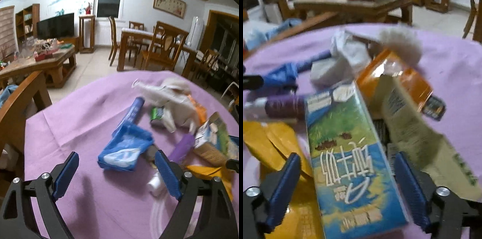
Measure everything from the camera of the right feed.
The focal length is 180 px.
Give the 3D distance separating the yellow bag at (x=298, y=223) and the orange pack at (x=413, y=84). Answer: about 0.180 m
Looking at this photo, what's the depth of the purple tube at (x=283, y=106)? Answer: about 0.176 m
What distance is the yellow bag at (x=298, y=223) from the camera at? Answer: about 0.120 m
In this picture, how far from the camera is the blue-and-green carton at (x=353, y=160)? Answer: about 0.114 m
Check whether the distance from the camera to point (x=311, y=10) is below 3 m. Answer: yes
Is the orange pack at (x=413, y=84) further away from the camera than the tan wrapper at (x=419, y=146)? Answer: yes
